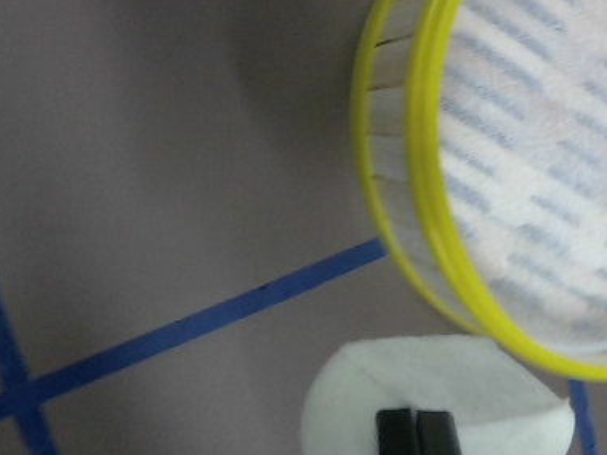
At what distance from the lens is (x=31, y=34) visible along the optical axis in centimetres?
27.1

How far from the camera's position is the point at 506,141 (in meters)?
0.286

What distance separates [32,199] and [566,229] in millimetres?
209

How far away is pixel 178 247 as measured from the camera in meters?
0.301

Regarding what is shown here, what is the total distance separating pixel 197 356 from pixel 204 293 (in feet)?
0.086

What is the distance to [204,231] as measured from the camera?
0.303 m

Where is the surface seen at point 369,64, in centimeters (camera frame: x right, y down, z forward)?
(2.7, -6.6, 29.7)

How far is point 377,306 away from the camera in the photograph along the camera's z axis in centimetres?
33.4

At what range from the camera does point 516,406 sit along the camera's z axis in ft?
0.538

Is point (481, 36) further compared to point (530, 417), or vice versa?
point (481, 36)

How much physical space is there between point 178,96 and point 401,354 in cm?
15.4

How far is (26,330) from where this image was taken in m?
0.289

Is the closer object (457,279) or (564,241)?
(457,279)

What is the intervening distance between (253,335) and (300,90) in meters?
0.105

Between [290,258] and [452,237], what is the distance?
0.258ft

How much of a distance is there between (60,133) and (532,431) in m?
0.200

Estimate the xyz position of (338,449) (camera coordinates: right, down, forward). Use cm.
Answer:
(0.8, 4.9, 16.8)

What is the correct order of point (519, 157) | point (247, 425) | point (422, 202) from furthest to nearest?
1. point (247, 425)
2. point (519, 157)
3. point (422, 202)

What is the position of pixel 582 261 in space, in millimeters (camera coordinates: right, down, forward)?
(116, 15, 304)

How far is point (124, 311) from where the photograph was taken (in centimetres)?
29.9

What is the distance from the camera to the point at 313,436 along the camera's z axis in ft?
0.578

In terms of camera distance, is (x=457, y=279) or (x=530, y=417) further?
(x=457, y=279)

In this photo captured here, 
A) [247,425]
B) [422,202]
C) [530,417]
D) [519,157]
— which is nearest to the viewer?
[530,417]
